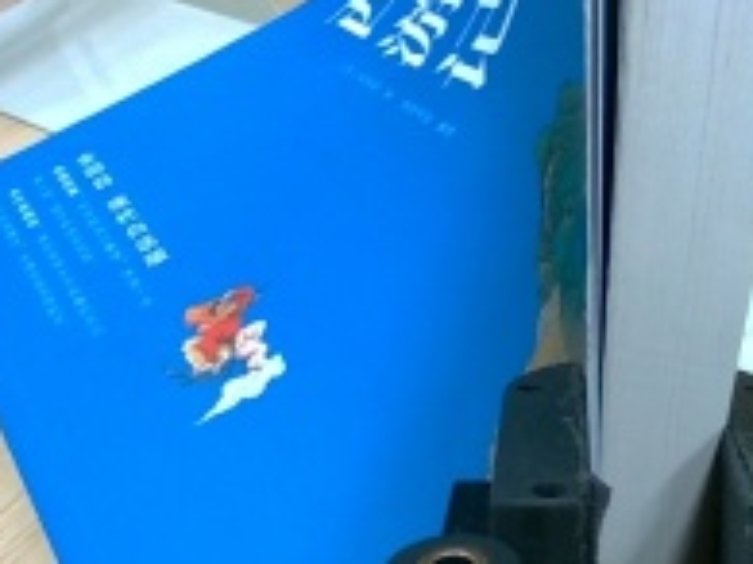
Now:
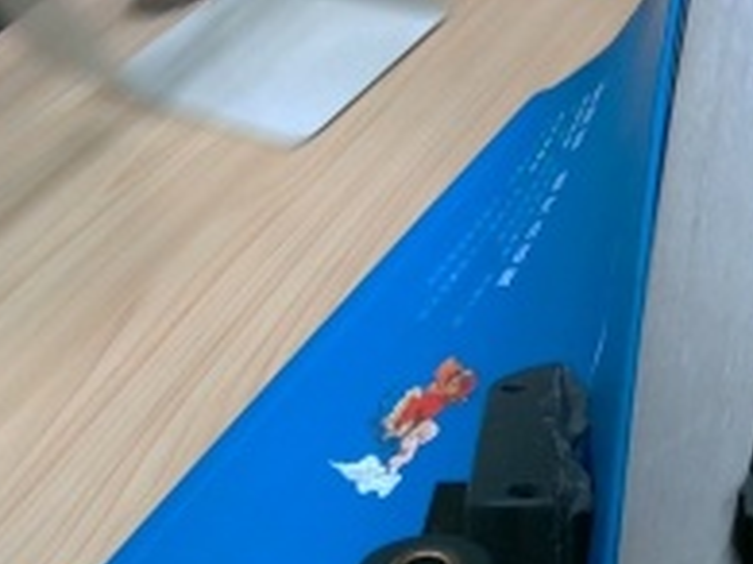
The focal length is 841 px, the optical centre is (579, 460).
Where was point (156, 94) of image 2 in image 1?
out of view
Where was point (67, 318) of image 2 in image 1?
out of view
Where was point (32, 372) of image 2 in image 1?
out of view
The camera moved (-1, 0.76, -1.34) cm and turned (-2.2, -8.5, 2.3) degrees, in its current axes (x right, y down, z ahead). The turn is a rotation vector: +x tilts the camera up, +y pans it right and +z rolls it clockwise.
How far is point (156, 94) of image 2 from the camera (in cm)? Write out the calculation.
Same point in image 1: out of view, so can't triangulate
Estimated depth: about 34.4 cm
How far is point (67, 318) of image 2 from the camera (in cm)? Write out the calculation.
Same point in image 1: out of view, so can't triangulate
Estimated depth: about 27.3 cm
